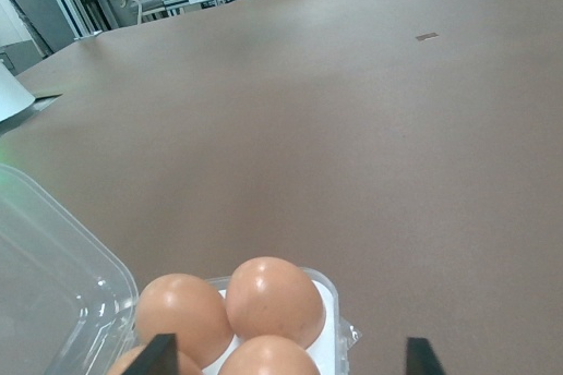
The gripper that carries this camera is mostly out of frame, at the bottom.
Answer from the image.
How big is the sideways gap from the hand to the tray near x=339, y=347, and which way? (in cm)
In the left-right direction, the tray near x=339, y=347 is displaced from the claw by 1.8 centimeters to the right.
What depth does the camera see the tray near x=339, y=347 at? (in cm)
In this image, the depth of the tray near x=339, y=347 is roughly 17.7 centimeters.
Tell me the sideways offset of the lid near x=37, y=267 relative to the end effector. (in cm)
Centering the tool tip on the lid near x=37, y=267 calls for a sideways translation of 12.2 centimeters to the left.
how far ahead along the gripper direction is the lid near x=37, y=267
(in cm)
Along the gripper's pointing direction, the lid near x=37, y=267 lies ahead of the fingertips by 3.6 centimeters.
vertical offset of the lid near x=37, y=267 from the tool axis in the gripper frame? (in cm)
In the tool frame, the up-or-down offset from the tool line to the lid near x=37, y=267 is 2.6 centimeters up.
